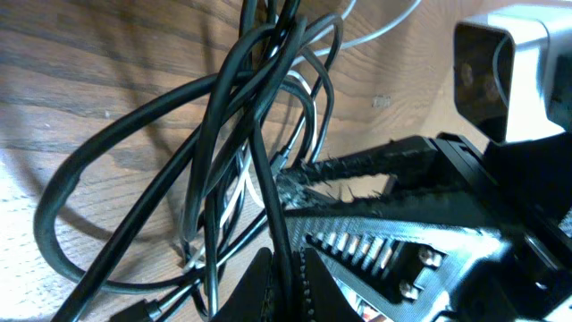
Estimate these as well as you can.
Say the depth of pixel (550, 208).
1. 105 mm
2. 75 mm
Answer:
1
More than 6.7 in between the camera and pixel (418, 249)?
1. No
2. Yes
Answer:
1
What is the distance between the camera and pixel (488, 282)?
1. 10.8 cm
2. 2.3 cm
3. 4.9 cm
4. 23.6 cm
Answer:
1
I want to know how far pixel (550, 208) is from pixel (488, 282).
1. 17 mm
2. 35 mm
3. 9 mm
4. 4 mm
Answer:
2
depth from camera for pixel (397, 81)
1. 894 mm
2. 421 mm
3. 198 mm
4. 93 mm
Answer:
2
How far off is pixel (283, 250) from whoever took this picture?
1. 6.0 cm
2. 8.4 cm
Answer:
2
